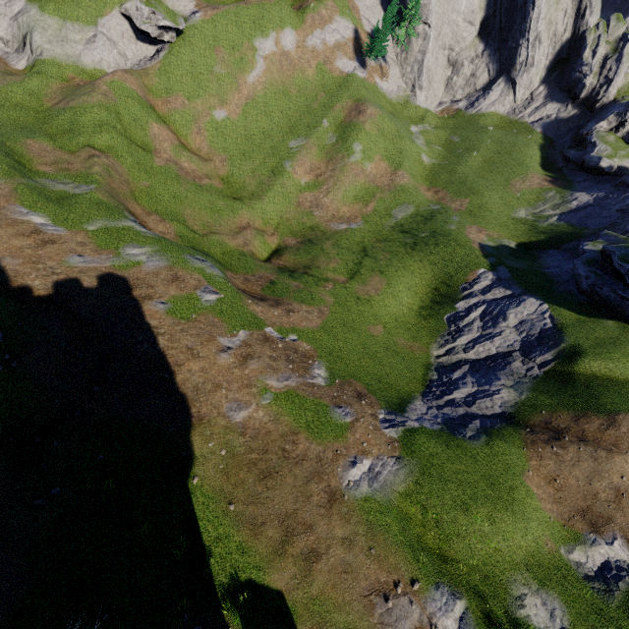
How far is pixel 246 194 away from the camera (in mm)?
42656

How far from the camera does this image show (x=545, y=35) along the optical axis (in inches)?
2115

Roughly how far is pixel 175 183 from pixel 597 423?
4599cm

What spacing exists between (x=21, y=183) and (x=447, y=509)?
39.0m

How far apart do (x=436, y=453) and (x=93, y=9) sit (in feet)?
205

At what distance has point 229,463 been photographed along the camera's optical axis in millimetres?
16641

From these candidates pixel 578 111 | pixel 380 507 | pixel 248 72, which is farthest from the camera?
pixel 578 111

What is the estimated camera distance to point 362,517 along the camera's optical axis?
53.7 feet

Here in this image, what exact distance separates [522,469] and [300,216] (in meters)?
36.5

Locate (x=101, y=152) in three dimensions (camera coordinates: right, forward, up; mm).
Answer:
(-21904, 32375, 16643)

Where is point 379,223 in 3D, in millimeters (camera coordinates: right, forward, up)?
(9157, 44062, 12737)

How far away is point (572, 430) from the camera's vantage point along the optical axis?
75.1 ft

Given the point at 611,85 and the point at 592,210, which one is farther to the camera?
the point at 611,85

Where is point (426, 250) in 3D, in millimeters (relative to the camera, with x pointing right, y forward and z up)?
(14143, 39875, 8162)

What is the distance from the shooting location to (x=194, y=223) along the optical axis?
1395 inches

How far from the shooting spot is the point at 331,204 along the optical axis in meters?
44.7

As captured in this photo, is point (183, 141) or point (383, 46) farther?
point (383, 46)

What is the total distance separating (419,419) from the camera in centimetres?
2317

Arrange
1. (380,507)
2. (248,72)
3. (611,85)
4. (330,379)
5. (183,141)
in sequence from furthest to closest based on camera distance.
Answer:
(611,85) → (248,72) → (183,141) → (330,379) → (380,507)

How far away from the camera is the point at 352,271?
1458 inches

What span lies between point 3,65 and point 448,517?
63.7 metres

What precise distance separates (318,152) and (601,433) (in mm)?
45808

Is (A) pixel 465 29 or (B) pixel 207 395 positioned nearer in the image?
(B) pixel 207 395
